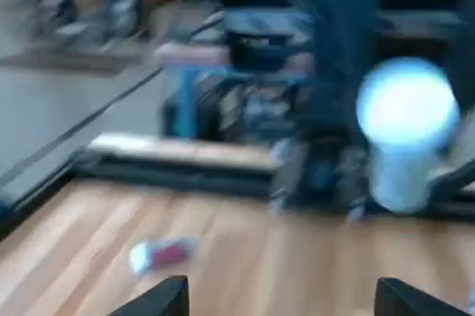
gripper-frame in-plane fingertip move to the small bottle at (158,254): left 11.1cm; down 14.6cm
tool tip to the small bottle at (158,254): 39.8cm
